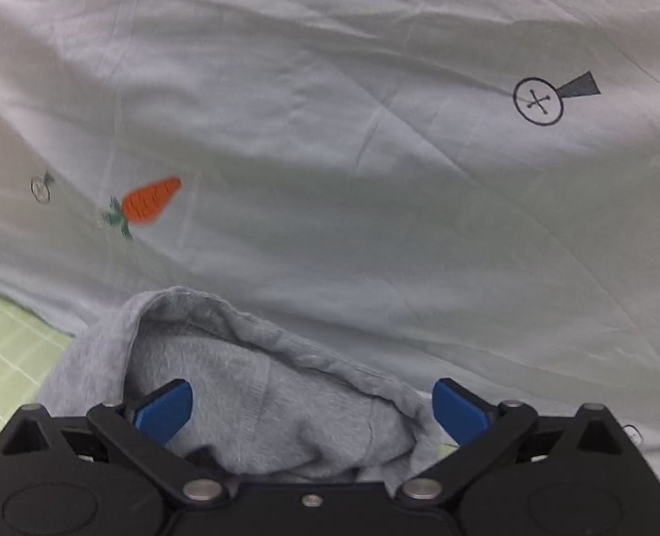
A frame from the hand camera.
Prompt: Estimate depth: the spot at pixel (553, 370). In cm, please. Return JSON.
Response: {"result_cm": 24.9}

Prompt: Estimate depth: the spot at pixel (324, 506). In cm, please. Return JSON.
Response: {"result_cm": 5.1}

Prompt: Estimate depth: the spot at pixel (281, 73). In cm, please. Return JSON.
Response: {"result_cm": 20.1}

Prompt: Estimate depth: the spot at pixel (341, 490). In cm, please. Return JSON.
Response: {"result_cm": 5.4}

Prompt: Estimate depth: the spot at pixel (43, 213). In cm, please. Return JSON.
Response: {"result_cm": 29.7}

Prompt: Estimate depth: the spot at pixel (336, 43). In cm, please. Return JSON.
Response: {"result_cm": 18.6}

